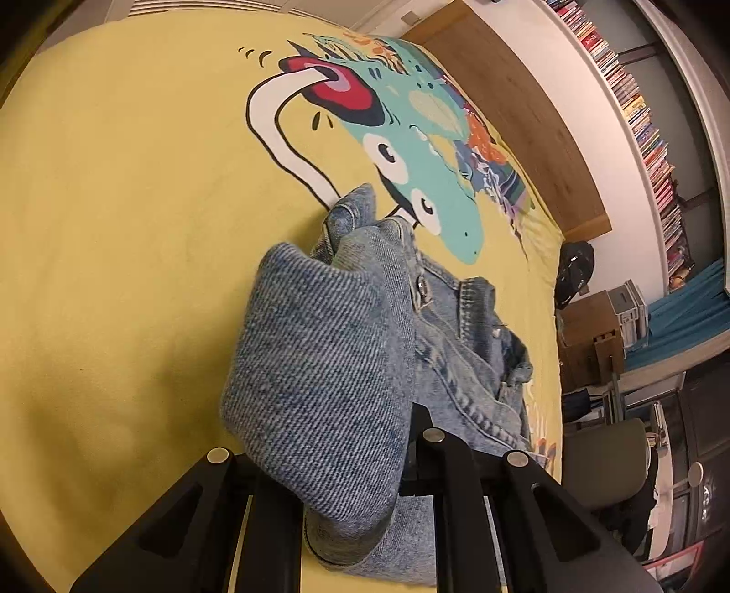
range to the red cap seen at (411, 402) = not in frame
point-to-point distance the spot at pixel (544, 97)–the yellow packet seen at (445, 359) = not visible
